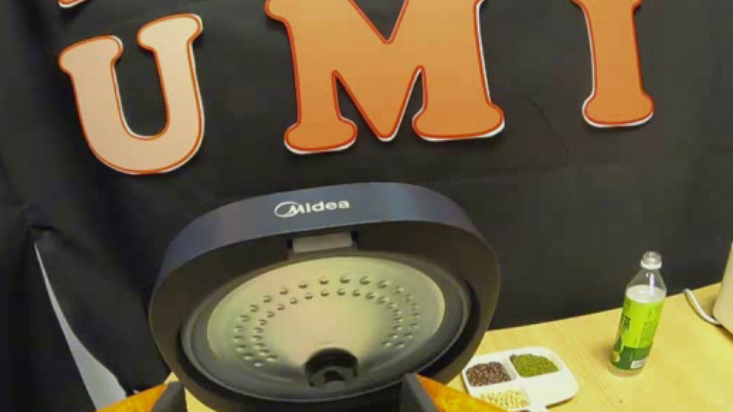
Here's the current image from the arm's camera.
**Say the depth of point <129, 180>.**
813 mm.

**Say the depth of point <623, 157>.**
720 mm.

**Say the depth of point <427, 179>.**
754 mm.

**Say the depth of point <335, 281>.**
280 mm.

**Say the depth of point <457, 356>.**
334 mm.

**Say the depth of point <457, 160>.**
742 mm.

